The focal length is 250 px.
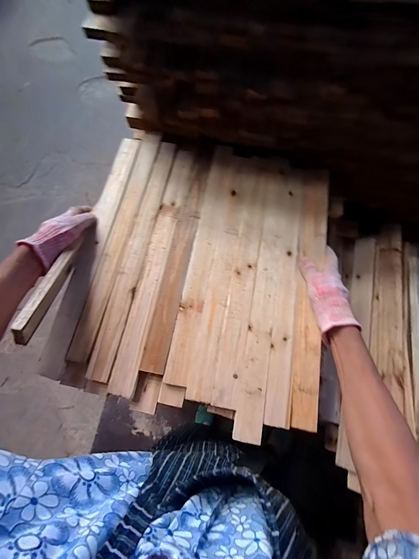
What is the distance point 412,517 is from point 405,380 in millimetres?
295

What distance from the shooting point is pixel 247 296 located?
1.443 feet

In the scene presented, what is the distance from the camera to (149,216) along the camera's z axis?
0.491m

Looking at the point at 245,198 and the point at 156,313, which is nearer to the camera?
the point at 156,313

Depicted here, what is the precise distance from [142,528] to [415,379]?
1.709 feet

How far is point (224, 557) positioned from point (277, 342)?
267 mm

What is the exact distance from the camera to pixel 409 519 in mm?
248

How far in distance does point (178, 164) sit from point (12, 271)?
36.2 centimetres

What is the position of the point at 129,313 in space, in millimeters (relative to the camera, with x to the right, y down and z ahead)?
(-140, 59, 431)

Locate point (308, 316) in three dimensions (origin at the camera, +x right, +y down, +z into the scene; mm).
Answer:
(172, 65, 429)

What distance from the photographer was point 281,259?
0.463 metres

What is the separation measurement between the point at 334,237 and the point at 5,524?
2.042 feet

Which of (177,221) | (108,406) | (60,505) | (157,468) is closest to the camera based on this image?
(60,505)

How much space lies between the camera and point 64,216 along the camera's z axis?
44.1 centimetres

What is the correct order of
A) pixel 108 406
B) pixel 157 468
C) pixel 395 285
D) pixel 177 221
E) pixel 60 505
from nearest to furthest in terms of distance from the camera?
pixel 60 505 < pixel 157 468 < pixel 177 221 < pixel 395 285 < pixel 108 406

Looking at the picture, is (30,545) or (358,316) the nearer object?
(30,545)

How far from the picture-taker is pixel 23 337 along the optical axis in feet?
1.062

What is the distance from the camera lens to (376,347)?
1.682 feet

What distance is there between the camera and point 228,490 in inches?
11.75

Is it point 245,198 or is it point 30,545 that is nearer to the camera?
point 30,545

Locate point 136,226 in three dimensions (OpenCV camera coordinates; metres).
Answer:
(-0.144, -0.104, 0.484)

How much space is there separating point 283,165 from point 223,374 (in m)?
0.435

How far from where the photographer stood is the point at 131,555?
18.6cm
